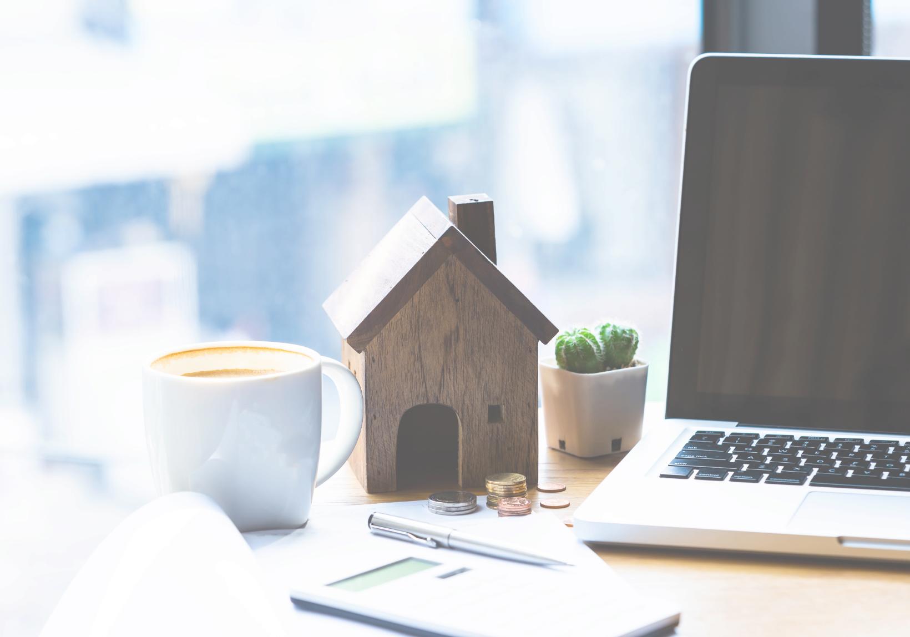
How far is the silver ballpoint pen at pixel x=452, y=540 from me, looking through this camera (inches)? It's roughly 22.1 in from the lens.
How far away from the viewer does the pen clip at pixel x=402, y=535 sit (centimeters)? 57.7 cm from the camera.
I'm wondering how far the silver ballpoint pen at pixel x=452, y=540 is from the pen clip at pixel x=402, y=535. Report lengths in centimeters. 3.0 cm or so.
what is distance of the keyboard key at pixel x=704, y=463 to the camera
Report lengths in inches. Somewhere near 24.2 in.
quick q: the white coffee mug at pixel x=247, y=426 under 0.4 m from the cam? no
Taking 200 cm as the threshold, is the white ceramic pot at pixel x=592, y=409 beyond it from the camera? no
